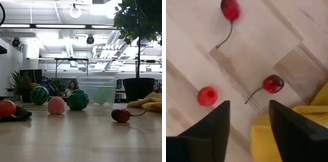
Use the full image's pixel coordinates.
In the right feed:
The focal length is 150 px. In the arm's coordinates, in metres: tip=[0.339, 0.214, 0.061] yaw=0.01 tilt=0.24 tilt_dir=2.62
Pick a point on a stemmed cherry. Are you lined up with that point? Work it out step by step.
Stemmed cherry: pixel (271, 84)
Going straight down, the gripper lands at: (257, 84)
Gap right in the image ≈ 0.016 m
Gap up in the image ≈ 0.005 m
Image right, in the arm's axes = (cos(yaw), sin(yaw)) = (cos(0.01), sin(0.01)) = (1.000, 0.010)
Image up, in the arm's axes = (-sin(yaw), cos(yaw)) = (-0.010, 1.000)
Move = gap right · image right + gap up · image up = 0.016 · (1.000, 0.010) + 0.005 · (-0.010, 1.000) = (0.016, 0.005) m
Target = tip + move = (0.339, 0.214) + (0.016, 0.005) = (0.355, 0.219) m
Distance to move = √(0.016² + 0.005²) = 0.017 m
Lined up (within 0.02 m)? 0.017 < 0.02, so yes
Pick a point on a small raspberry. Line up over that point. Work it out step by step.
Small raspberry: pixel (207, 95)
Going straight down, the gripper lands at: (257, 84)
Gap right in the image ≈ -0.054 m
Gap up in the image ≈ -0.011 m
Image right, in the arm's axes = (cos(yaw), sin(yaw)) = (cos(0.01), sin(0.01)) = (1.000, 0.010)
Image up, in the arm's axes = (-sin(yaw), cos(yaw)) = (-0.010, 1.000)
Move = gap right · image right + gap up · image up = -0.054 · (1.000, 0.010) + (-0.011) · (-0.010, 1.000) = (-0.054, -0.012) m
Target = tip + move = (0.339, 0.214) + (-0.054, -0.012) = (0.285, 0.202) m
Distance to move = √((-0.054)² + (-0.012)²) = 0.055 m
Lined up before moving (within 0.02 m)? 0.055 ≥ 0.02, so no
